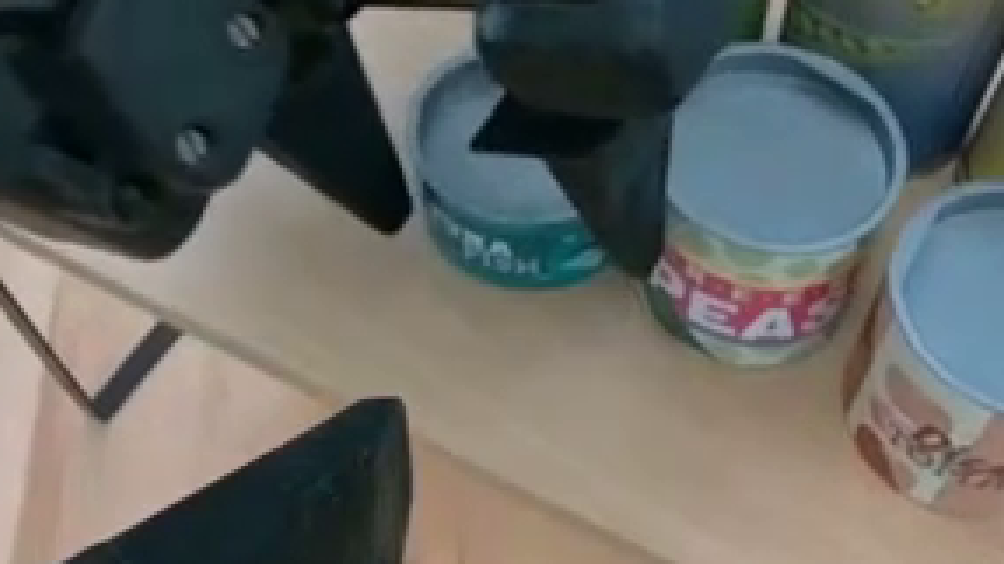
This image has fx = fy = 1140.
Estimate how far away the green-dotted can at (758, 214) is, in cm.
28.9
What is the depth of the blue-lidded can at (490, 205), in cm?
31.0
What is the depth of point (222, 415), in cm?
43.8
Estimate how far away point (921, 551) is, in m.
0.28
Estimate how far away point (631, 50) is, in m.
0.16
